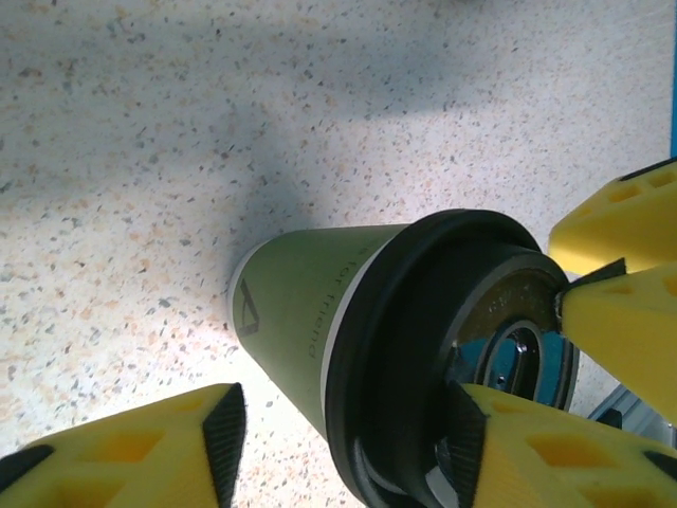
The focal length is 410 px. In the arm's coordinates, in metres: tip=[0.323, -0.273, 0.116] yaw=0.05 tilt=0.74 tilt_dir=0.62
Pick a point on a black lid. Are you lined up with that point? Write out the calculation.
Black lid: at (402, 349)
Where the gripper would land if lowered vertically: (344, 404)
Gap right in the picture ≈ 0.010 m
Gap up in the picture ≈ 0.014 m
Picture right, in the arm's axes = (cos(yaw), sin(yaw)) = (cos(0.05), sin(0.05)) = (0.999, 0.050)
Picture up, in the arm's axes = (-sin(yaw), cos(yaw)) = (-0.050, 0.999)
Move = gap right × picture right + gap up × picture up = 0.010 × (0.999, 0.050) + 0.014 × (-0.050, 0.999) = (0.009, 0.014) m
Goal = tip + move = (0.323, -0.273) + (0.009, 0.014) = (0.332, -0.259) m
Distance to move = √(0.009² + 0.014²) = 0.017 m
Lined up (within 0.02 m)? 0.017 < 0.02, so yes
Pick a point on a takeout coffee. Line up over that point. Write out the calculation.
Takeout coffee: at (303, 316)
Where the gripper would land if lowered vertically: (344, 404)
Gap right in the picture ≈ 0.005 m (as if seen from straight overhead; perspective puts the point's pixel left of the landing spot)
Gap up in the picture ≈ 0.015 m
Picture right, in the arm's axes = (cos(yaw), sin(yaw)) = (cos(0.05), sin(0.05)) = (0.999, 0.050)
Picture up, in the arm's axes = (-sin(yaw), cos(yaw)) = (-0.050, 0.999)
Move = gap right × picture right + gap up × picture up = 0.005 × (0.999, 0.050) + 0.015 × (-0.050, 0.999) = (0.004, 0.015) m
Goal = tip + move = (0.323, -0.273) + (0.004, 0.015) = (0.327, -0.258) m
Distance to move = √(0.004² + 0.015²) = 0.016 m
Lined up already (within 0.02 m)? 0.016 < 0.02, so yes
